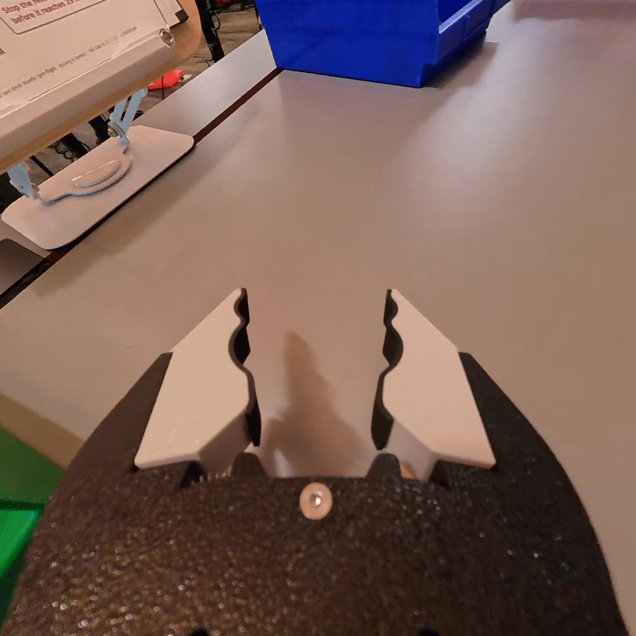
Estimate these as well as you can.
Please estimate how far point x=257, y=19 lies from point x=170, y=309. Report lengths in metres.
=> 4.759
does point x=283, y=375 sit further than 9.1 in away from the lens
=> no
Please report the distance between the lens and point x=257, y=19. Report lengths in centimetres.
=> 324.6
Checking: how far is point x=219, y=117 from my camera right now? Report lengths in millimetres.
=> 391
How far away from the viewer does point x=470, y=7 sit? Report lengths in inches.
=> 12.0
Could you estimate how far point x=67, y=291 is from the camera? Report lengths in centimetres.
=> 25.2
